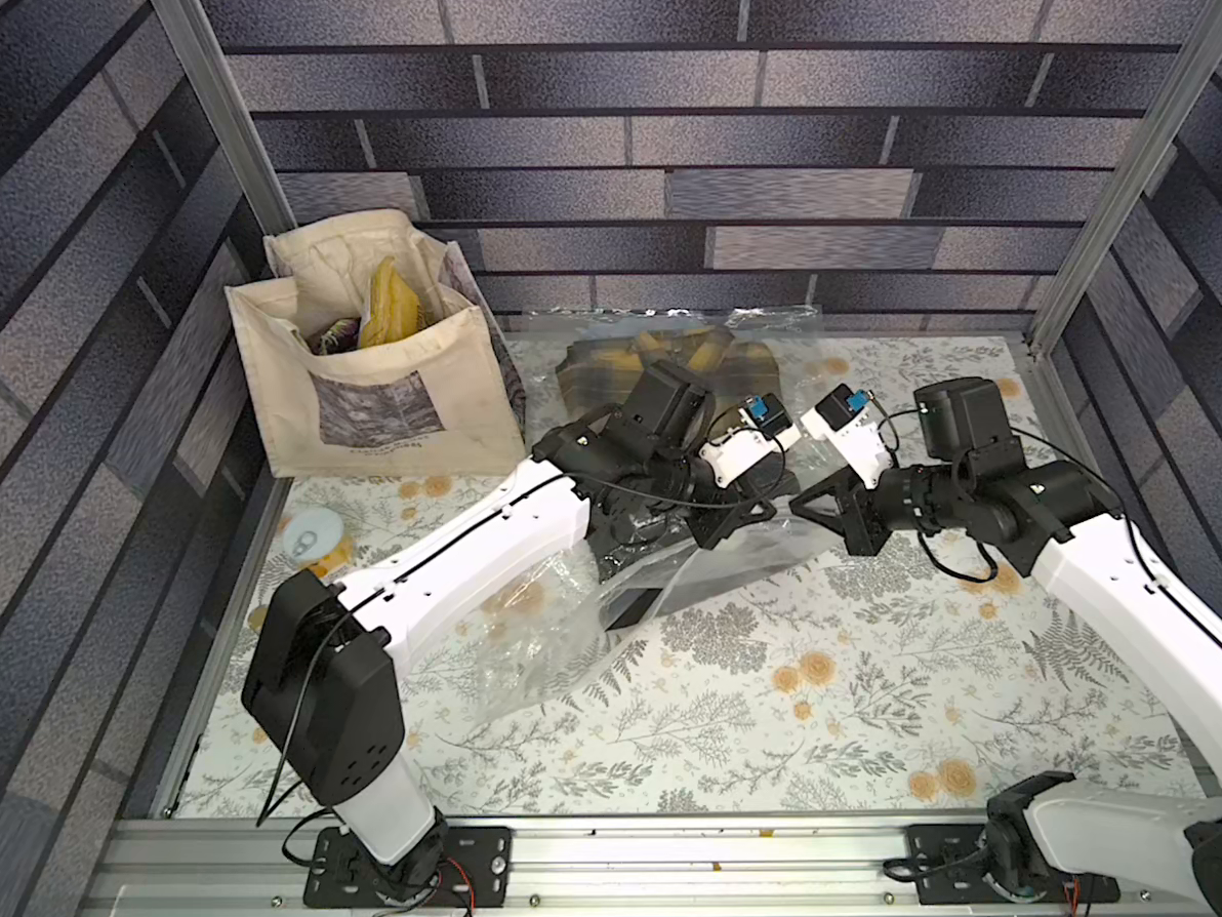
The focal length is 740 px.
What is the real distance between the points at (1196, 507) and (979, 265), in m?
0.461
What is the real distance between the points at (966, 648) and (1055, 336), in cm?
61.6
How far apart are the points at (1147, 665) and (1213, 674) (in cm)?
3.8
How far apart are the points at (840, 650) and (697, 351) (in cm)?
48.1
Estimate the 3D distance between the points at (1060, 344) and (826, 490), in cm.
77.6
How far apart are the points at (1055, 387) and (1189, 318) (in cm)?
31.1
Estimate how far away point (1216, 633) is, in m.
0.460
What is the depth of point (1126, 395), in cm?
105.9
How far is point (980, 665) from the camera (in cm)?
89.3
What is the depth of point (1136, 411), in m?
1.037
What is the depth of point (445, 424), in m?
0.962
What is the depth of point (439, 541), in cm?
50.1
